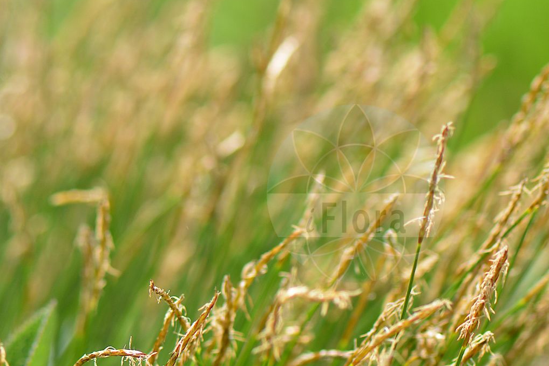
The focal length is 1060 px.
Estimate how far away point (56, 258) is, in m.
0.405
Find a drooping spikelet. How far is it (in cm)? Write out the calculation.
Pixel: (92, 248)
Opposite edges: (83, 329), (89, 190)
Size in pixels = sqrt((89 - 83)**2 + (329 - 190)**2) = 139 px
Physical size ~ 3.7 cm
Depth = focal length * physical size / size in pixels = 1060 * 3.7 / 139 = 28.2 cm
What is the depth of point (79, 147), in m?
0.409
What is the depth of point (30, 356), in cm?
26.2
